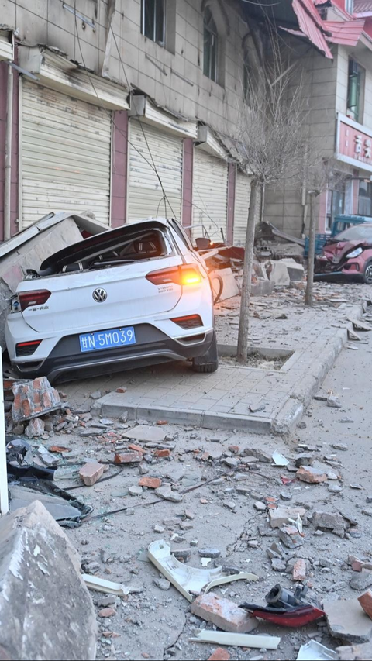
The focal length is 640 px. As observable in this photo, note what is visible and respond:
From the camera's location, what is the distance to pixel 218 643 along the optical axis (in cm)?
268

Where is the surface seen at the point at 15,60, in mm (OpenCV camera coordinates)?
(-2628, -4178, 9938)

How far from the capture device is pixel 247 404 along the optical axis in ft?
19.4

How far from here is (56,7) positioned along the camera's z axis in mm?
10875

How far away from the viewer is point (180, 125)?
1609cm

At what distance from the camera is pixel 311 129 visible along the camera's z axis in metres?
25.5

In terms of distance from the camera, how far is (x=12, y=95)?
9773 millimetres

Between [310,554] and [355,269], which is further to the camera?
[355,269]

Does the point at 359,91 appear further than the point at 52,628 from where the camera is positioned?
Yes

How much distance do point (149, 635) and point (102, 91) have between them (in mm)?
11223

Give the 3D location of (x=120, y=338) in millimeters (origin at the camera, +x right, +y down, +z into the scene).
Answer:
(-617, 73, 6059)

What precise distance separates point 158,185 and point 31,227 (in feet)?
25.9

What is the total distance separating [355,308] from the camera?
12.6 m

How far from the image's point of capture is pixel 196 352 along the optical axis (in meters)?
6.26

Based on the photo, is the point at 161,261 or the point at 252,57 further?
the point at 252,57

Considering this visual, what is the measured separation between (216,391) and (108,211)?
800cm

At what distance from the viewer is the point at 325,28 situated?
2391cm

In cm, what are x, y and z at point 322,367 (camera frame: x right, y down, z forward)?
(160, 44, 753)

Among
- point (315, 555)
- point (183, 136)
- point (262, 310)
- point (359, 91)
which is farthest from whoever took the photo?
point (359, 91)

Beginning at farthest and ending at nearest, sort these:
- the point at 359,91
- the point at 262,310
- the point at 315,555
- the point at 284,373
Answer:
the point at 359,91 > the point at 262,310 > the point at 284,373 > the point at 315,555

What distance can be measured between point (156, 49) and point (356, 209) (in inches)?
738

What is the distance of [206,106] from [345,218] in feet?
19.4

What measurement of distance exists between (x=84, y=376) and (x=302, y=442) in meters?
2.31
